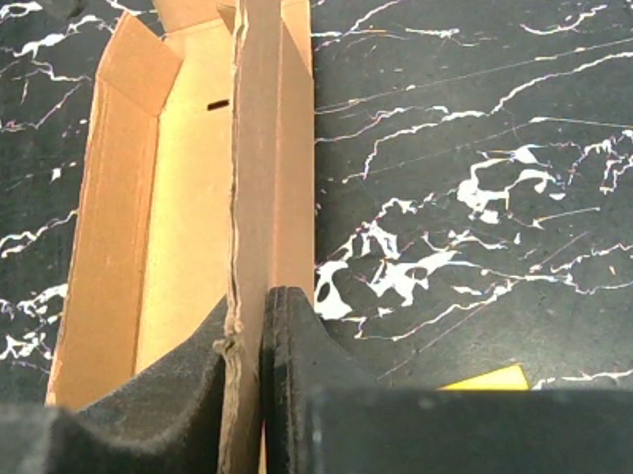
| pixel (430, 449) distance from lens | 39 millimetres |
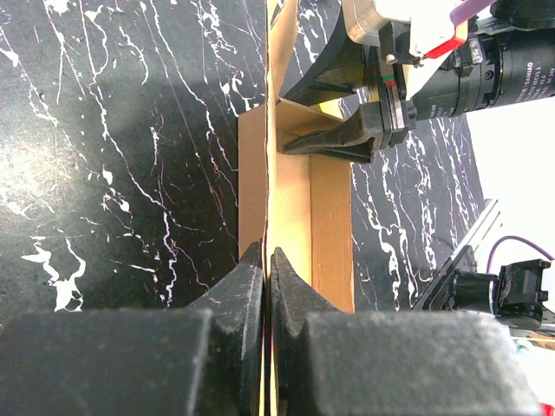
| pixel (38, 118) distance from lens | 198 millimetres |
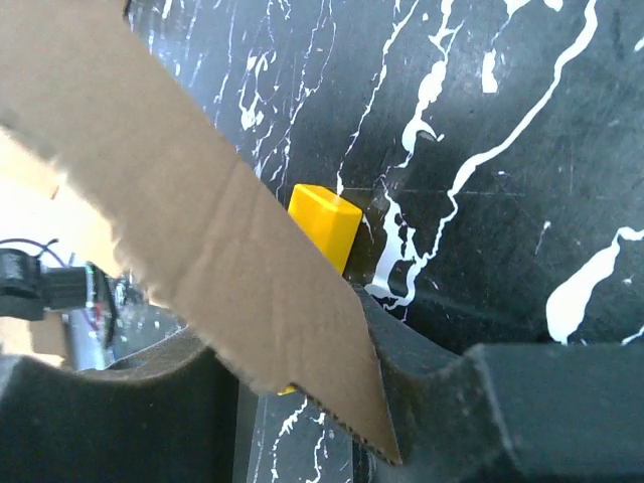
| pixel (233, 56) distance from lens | 233 millimetres |
